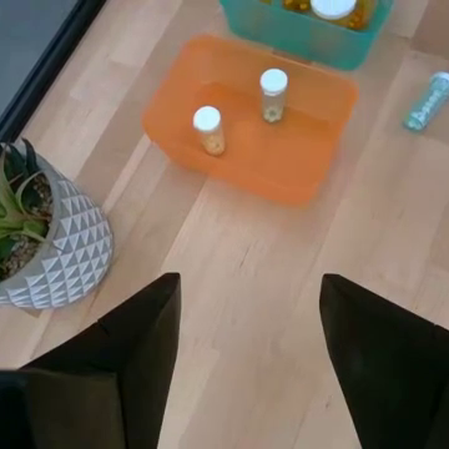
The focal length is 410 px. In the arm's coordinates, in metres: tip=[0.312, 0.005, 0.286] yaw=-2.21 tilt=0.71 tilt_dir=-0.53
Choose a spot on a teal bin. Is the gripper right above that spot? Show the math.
Teal bin: at (336, 45)
Spot straight below the gripper: (252, 356)
Gap right in the picture ~ 0.101 m
Gap up in the picture ~ 0.315 m
Picture right, in the arm's axes = (cos(yaw), sin(yaw)) = (cos(-2.21), sin(-2.21)) = (-0.597, -0.803)
Picture up, in the arm's axes = (-sin(yaw), cos(yaw)) = (0.803, -0.597)
Move = gap right * picture right + gap up * picture up = 0.101 * (-0.597, -0.803) + 0.315 * (0.803, -0.597) = (0.193, -0.269) m
Goal = tip + move = (0.312, 0.005) + (0.193, -0.269) = (0.505, -0.264) m
Distance to move = sqrt(0.193**2 + (-0.269)**2) = 0.331 m
Lined up (within 0.02 m)? 0.331 >= 0.02, so no
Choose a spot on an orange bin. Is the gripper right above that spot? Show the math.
Orange bin: at (275, 162)
Spot straight below the gripper: (252, 356)
Gap right in the picture ~ 0.032 m
Gap up in the picture ~ 0.202 m
Picture right, in the arm's axes = (cos(yaw), sin(yaw)) = (cos(-2.21), sin(-2.21)) = (-0.597, -0.803)
Picture up, in the arm's axes = (-sin(yaw), cos(yaw)) = (0.803, -0.597)
Move = gap right * picture right + gap up * picture up = 0.032 * (-0.597, -0.803) + 0.202 * (0.803, -0.597) = (0.143, -0.146) m
Goal = tip + move = (0.312, 0.005) + (0.143, -0.146) = (0.455, -0.141) m
Distance to move = sqrt(0.143**2 + (-0.146)**2) = 0.204 m
Lined up (within 0.02 m)? 0.204 >= 0.02, so no
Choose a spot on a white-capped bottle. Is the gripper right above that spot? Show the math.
White-capped bottle: at (275, 76)
Spot straight below the gripper: (252, 356)
Gap right in the picture ~ 0.032 m
Gap up in the picture ~ 0.259 m
Picture right, in the arm's axes = (cos(yaw), sin(yaw)) = (cos(-2.21), sin(-2.21)) = (-0.597, -0.803)
Picture up, in the arm's axes = (-sin(yaw), cos(yaw)) = (0.803, -0.597)
Move = gap right * picture right + gap up * picture up = 0.032 * (-0.597, -0.803) + 0.259 * (0.803, -0.597) = (0.189, -0.180) m
Goal = tip + move = (0.312, 0.005) + (0.189, -0.180) = (0.501, -0.175) m
Distance to move = sqrt(0.189**2 + (-0.180)**2) = 0.261 m
Lined up (within 0.02 m)? 0.261 >= 0.02, so no
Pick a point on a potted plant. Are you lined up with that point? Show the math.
Potted plant: at (3, 228)
Spot straight below the gripper: (252, 356)
Gap right in the picture ~ -0.177 m
Gap up in the picture ~ 0.081 m
Picture right, in the arm's axes = (cos(yaw), sin(yaw)) = (cos(-2.21), sin(-2.21)) = (-0.597, -0.803)
Picture up, in the arm's axes = (-sin(yaw), cos(yaw)) = (0.803, -0.597)
Move = gap right * picture right + gap up * picture up = -0.177 * (-0.597, -0.803) + 0.081 * (0.803, -0.597) = (0.171, 0.094) m
Goal = tip + move = (0.312, 0.005) + (0.171, 0.094) = (0.483, 0.099) m
Distance to move = sqrt(0.171**2 + 0.094**2) = 0.195 m
Lined up (within 0.02 m)? 0.195 >= 0.02, so no
